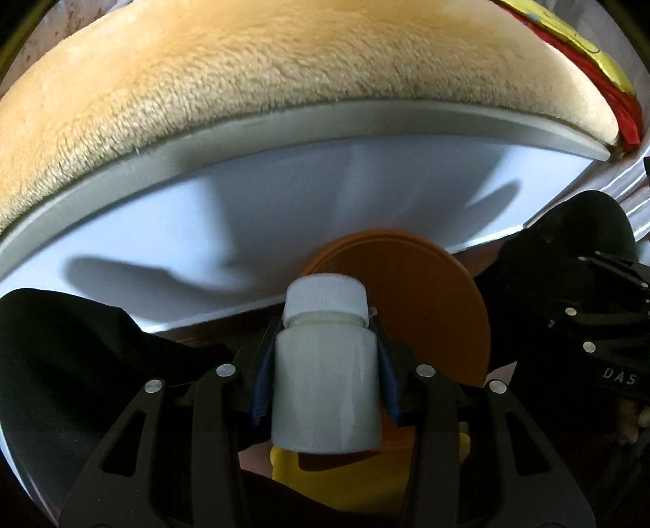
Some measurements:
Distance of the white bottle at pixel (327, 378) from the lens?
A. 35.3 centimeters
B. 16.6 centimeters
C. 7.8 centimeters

C

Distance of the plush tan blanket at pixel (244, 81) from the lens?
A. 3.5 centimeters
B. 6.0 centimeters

B

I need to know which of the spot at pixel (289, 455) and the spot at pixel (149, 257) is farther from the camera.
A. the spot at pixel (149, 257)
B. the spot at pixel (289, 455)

B

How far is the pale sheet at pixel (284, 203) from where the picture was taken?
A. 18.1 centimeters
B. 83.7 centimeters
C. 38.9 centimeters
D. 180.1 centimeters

A

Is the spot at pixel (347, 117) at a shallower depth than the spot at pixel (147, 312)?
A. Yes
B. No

A

